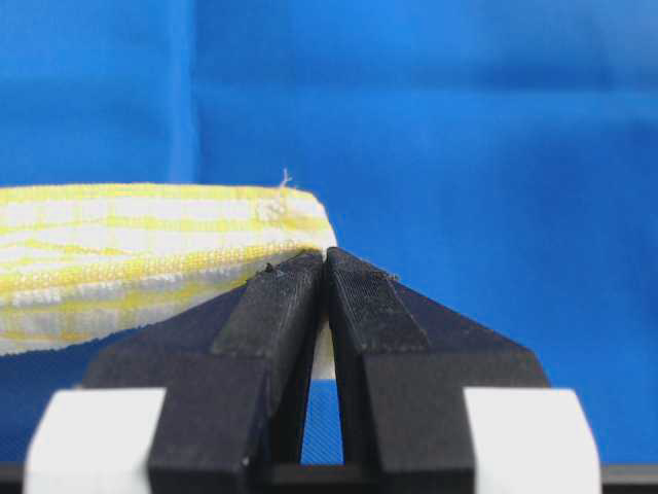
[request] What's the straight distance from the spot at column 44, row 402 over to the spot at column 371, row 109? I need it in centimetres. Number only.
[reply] 17.9
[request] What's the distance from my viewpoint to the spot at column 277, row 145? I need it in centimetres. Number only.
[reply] 27.9
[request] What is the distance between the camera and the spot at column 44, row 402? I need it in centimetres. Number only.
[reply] 22.2
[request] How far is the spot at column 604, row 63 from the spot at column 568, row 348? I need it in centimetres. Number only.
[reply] 15.4
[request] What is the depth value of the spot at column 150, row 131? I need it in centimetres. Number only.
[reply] 27.1
